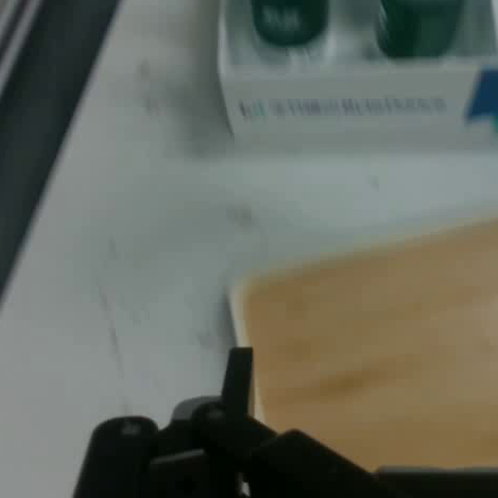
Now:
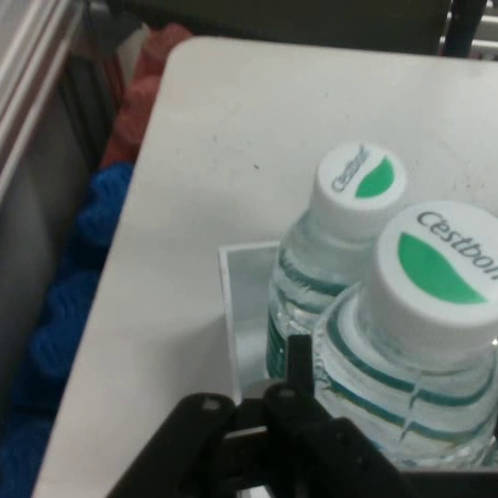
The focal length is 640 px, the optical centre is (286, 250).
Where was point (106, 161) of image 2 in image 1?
out of view
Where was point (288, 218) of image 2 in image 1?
out of view
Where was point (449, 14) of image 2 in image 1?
out of view
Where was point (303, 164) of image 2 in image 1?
out of view
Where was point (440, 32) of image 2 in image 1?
out of view
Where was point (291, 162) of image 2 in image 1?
out of view
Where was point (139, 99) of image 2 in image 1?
out of view
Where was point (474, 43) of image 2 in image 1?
out of view
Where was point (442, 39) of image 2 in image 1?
out of view
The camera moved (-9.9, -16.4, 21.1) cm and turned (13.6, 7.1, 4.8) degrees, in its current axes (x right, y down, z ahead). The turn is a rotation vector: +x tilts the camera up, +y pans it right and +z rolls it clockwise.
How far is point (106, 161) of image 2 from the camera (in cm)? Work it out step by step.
In image 1: out of view, so can't triangulate
Depth by eye ≈ 80.3 cm
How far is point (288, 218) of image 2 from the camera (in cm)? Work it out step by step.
In image 1: out of view, so can't triangulate
Depth by eye ≈ 45.8 cm
